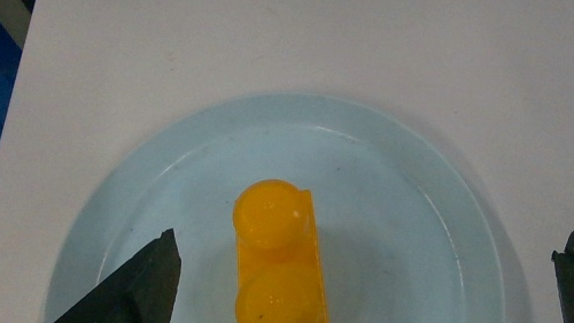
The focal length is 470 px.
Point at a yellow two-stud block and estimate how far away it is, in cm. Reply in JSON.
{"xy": [279, 286], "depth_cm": 14.3}
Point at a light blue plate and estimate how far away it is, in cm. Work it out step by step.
Pixel: (429, 210)
Opposite edges: (60, 255), (496, 255)
Size in the image = 496 - 60 = 436 px
True size ≈ 18.3 cm
Distance = focal length * true size / size in the image = 470 * 18.3 / 436 = 19.7 cm
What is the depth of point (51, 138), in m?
0.25
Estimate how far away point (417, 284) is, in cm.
19.6
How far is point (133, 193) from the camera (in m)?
0.22
